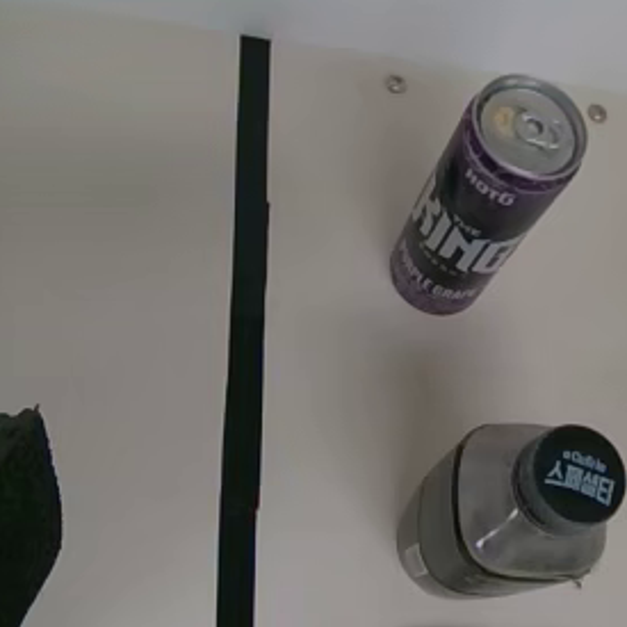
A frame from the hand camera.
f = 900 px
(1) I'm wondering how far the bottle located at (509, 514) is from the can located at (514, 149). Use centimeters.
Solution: 15.9 centimeters
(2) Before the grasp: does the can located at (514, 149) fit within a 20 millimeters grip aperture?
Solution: no
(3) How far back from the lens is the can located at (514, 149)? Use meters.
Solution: 0.392 meters
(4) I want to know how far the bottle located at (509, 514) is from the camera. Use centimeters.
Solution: 34.7 centimeters
